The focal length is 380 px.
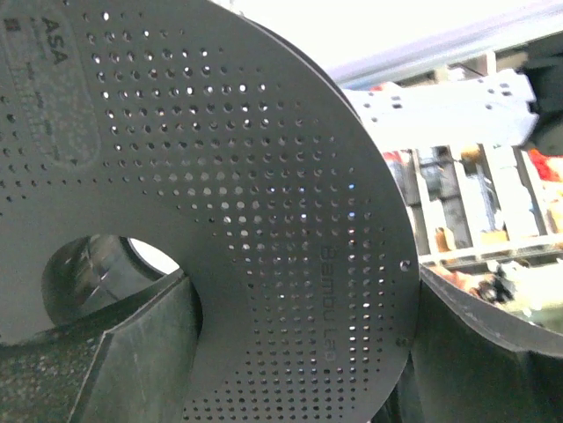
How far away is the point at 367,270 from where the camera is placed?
118mm

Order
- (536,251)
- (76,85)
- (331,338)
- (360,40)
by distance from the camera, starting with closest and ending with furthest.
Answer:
1. (76,85)
2. (331,338)
3. (360,40)
4. (536,251)

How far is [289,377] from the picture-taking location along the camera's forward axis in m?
0.139

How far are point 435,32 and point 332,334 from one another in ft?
2.409

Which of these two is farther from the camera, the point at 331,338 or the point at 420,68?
the point at 420,68

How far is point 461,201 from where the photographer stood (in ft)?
12.981

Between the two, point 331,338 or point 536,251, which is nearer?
point 331,338

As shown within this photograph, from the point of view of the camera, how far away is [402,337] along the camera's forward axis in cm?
12.4

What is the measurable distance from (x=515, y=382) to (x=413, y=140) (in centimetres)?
34.6

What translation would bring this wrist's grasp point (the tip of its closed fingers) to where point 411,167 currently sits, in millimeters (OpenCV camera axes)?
(1476, -518, 4077)

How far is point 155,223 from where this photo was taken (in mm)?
119

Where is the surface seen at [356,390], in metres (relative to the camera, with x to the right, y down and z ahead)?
(0.028, 0.066, 0.137)

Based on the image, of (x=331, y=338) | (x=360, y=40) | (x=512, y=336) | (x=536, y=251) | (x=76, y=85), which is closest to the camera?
(x=512, y=336)

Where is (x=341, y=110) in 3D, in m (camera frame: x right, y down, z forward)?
(0.017, -0.028, 0.103)

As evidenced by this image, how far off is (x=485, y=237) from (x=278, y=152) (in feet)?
14.091

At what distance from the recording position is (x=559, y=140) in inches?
13.61

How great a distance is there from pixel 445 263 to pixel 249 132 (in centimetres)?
421.4

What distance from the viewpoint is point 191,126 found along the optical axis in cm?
10.7

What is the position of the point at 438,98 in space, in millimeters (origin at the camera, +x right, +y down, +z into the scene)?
(154, -111, 360)

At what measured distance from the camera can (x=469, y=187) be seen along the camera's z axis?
3954 mm

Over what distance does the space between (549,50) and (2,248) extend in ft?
1.467

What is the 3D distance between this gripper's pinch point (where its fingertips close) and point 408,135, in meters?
0.271

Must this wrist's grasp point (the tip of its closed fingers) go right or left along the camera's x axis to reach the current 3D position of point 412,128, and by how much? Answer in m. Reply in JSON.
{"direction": "right", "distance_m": 0.119}

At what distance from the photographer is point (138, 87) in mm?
103

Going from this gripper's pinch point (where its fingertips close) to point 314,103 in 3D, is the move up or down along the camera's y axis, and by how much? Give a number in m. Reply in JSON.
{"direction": "up", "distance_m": 0.050}

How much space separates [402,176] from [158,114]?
438.1 centimetres

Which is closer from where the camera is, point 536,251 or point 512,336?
point 512,336
